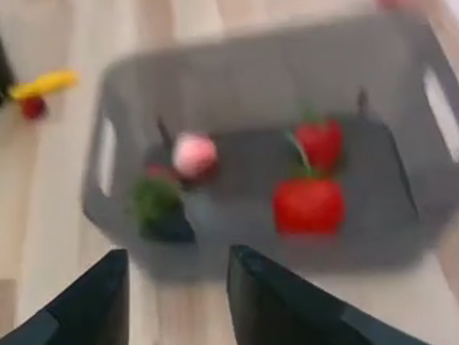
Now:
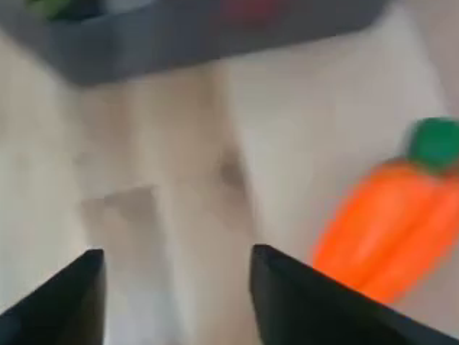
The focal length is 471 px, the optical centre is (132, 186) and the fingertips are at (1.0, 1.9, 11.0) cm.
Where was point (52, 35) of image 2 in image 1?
[143, 245]
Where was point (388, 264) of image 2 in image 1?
out of view
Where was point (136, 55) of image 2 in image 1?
[211, 268]
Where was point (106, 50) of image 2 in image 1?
[188, 262]
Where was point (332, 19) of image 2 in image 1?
[374, 260]
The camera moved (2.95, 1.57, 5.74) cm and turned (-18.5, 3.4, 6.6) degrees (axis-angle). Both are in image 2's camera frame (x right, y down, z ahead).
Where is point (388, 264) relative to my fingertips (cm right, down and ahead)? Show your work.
Match in image 1: out of view, so can't triangulate
Depth by eye ≈ 16.8 cm
Right of the camera = (x - centre x) · depth / focal length = (388 - 132) · 16.8 / 471 = 9.1 cm
Down from the camera = (y - centre y) · depth / focal length = (264 - 186) · 16.8 / 471 = 2.8 cm
From the fingertips = (right, down, depth) - fingertips = (9.1, 2.8, 16.8) - (1.0, 1.9, 11.0) = (8.1, 0.9, 5.8) cm
Would the fingertips close on that exact spot? no
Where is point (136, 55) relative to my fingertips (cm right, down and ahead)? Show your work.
Match in image 1: (211, 268)
Lens distortion: small
Corrected for the turn = (211, 268) rotated by (18.5, -3.4, -6.6) degrees = (182, 107)
Parallax in y = 107 - 55 = 52 px
Pixels from centre = 107 - 186 = -79 px
Depth = (focal length · move down - pixels from centre · move ahead) / parallax = (471 · 1.57 - (-79) · 5.74) / 52 = (739.47 - (-453.46)) / 52 = 1192.93 / 52 = 22.9 cm
Right of the camera = (x - centre x) · depth / focal length = (136 - 132) · 22.9 / 471 = 0.2 cm
Down from the camera = (y - centre y) · depth / focal length = (55 - 186) · 22.9 / 471 = -6.4 cm
From the fingertips = (right, down, depth) - fingertips = (0.2, -6.4, 22.9) - (1.0, 1.9, 11.0) = (-0.8, -8.3, 11.9) cm
Would the fingertips close on that exact spot? no
